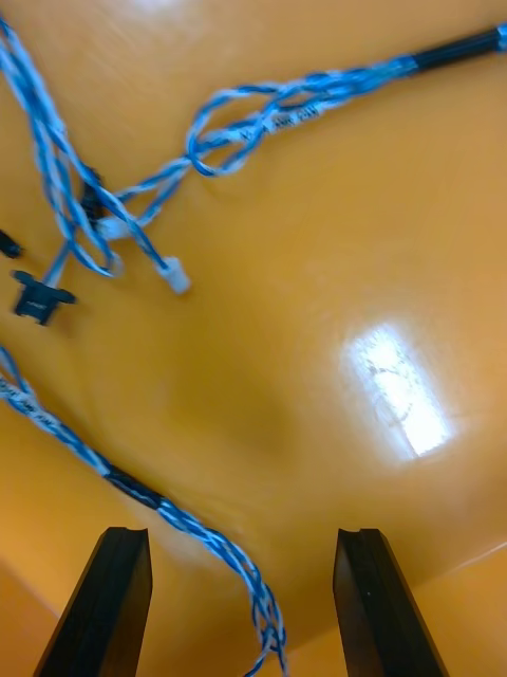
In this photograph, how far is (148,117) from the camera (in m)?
0.101

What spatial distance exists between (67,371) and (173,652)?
0.113 meters

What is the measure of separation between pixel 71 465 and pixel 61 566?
0.039 m

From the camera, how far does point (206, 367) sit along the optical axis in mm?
119

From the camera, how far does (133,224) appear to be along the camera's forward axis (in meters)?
0.101

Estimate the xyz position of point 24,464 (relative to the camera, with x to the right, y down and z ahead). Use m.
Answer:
(-0.066, 0.038, 0.124)

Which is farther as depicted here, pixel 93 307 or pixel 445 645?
pixel 445 645

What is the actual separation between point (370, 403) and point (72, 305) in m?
0.090

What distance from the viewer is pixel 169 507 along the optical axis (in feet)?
0.432

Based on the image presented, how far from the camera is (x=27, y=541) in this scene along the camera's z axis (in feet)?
0.433

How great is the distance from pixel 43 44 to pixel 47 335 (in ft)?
0.230

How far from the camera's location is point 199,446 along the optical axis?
0.127m

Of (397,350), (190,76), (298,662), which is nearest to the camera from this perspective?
(190,76)

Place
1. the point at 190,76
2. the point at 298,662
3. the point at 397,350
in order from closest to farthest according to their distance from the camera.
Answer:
1. the point at 190,76
2. the point at 397,350
3. the point at 298,662

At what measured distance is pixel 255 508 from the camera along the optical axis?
0.135 m

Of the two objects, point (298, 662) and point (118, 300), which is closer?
point (118, 300)

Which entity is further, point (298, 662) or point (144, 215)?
point (298, 662)

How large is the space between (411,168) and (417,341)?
1.87 inches

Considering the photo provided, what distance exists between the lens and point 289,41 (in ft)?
0.323

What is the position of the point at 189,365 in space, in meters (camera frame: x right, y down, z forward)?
(-0.016, 0.008, 0.119)

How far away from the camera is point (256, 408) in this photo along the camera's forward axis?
4.89 inches

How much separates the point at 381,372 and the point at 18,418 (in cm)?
10.7

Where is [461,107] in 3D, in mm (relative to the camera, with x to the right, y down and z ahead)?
(55, -58, 104)
